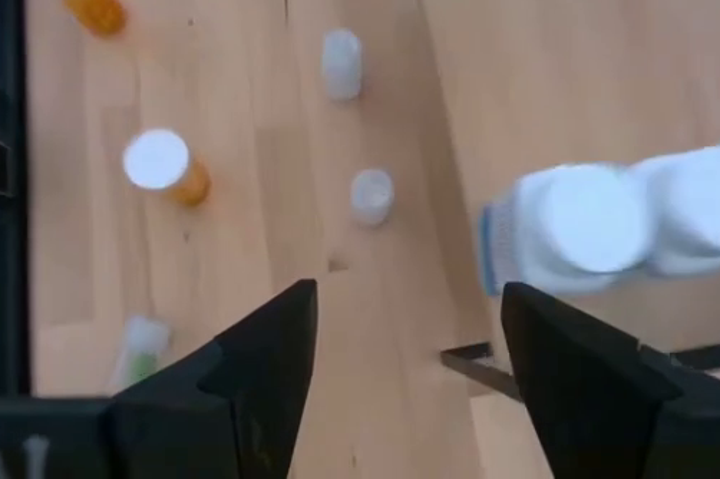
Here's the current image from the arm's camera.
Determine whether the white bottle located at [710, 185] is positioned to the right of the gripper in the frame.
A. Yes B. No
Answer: A
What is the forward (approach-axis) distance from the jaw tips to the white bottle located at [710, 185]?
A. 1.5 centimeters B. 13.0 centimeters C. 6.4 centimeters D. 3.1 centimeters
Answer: C
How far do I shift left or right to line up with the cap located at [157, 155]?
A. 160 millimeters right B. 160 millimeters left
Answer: B
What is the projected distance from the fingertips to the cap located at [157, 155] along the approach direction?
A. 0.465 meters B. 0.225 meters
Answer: B
